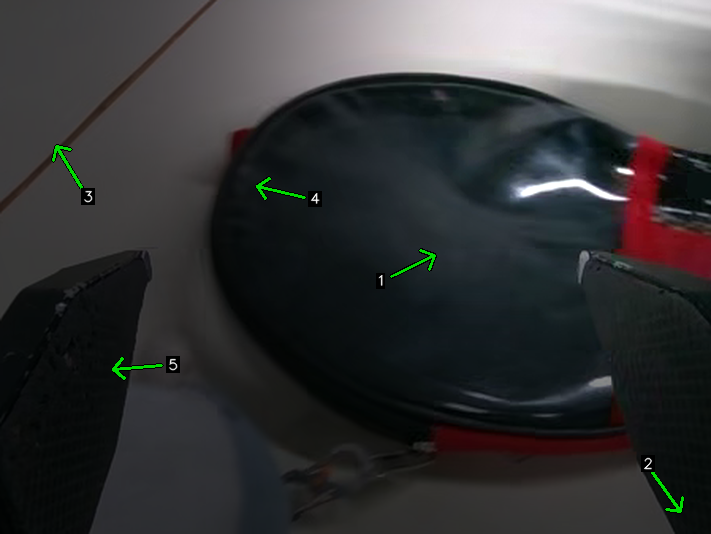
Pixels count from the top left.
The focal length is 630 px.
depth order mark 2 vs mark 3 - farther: mark 3
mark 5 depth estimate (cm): 8.4
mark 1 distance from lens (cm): 24.0
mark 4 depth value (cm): 25.5
